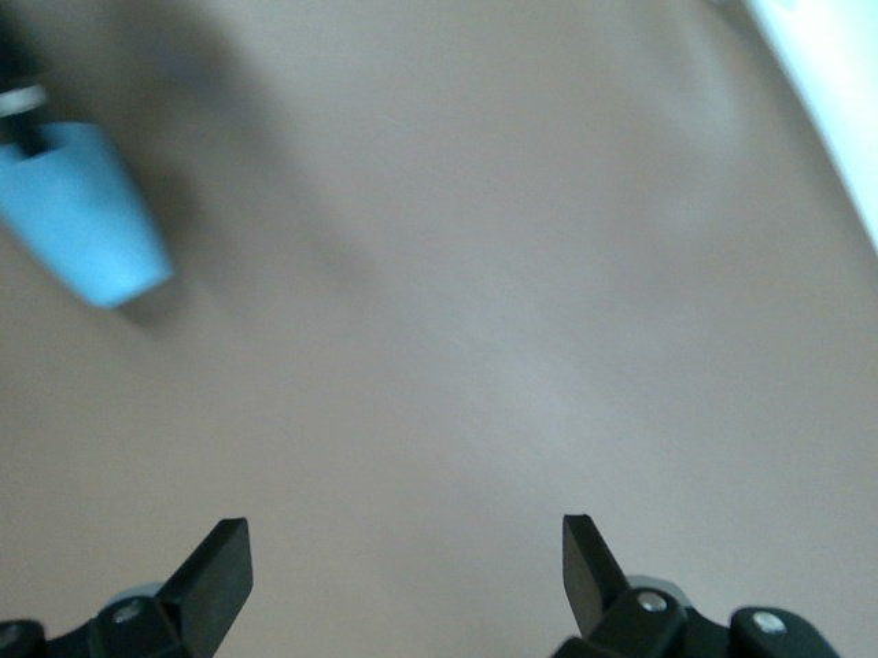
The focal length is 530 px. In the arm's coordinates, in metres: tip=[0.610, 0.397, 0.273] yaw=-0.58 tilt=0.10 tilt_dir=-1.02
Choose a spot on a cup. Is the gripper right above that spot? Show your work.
Cup: at (82, 218)
Going straight down, the gripper lands at: (393, 352)
Offset right in the picture ≈ -0.195 m
Offset up in the picture ≈ 0.106 m
Picture right, in the arm's axes = (cos(yaw), sin(yaw)) = (cos(-0.58), sin(-0.58)) = (0.836, -0.548)
Picture up, in the arm's axes = (-sin(yaw), cos(yaw)) = (0.548, 0.836)
Move = offset right × picture right + offset up × picture up = -0.195 × (0.836, -0.548) + 0.106 × (0.548, 0.836) = (-0.105, 0.195) m
New position = tip + move = (0.610, 0.397) + (-0.105, 0.195) = (0.505, 0.592) m
Distance to move = √((-0.105)² + 0.195²) = 0.221 m
Lined up (within 0.02 m)? 0.221 ≥ 0.02, so no
